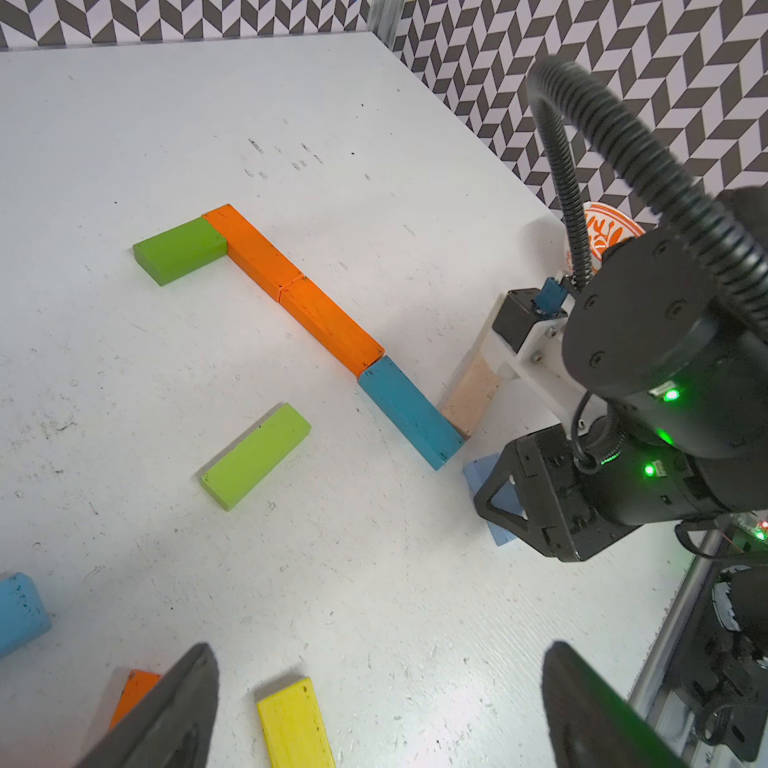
how much do we translate the arm in the plane normal to the approach direction to target the yellow block at (292, 721)
Answer: left by 3.5 centimeters, then down by 14.0 centimeters
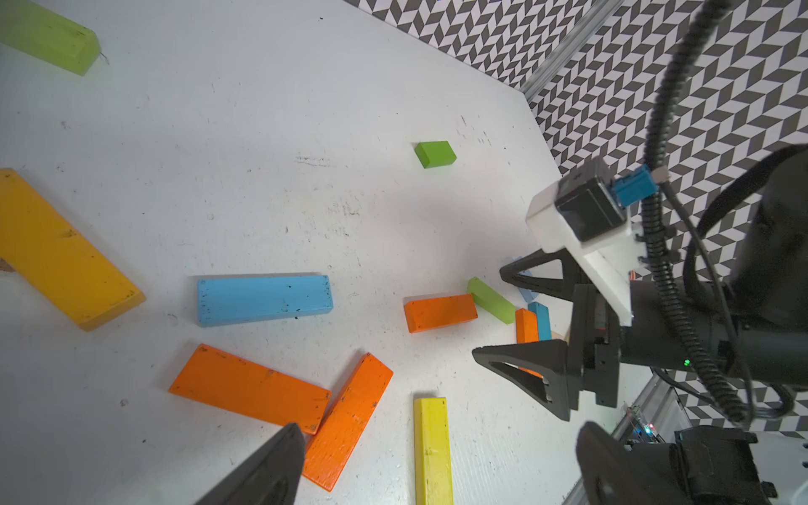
how much do we translate the arm in the plane normal to the approach direction to target the yellow block at (433, 456)
Answer: right by 0.4 centimeters, then down by 15.4 centimeters
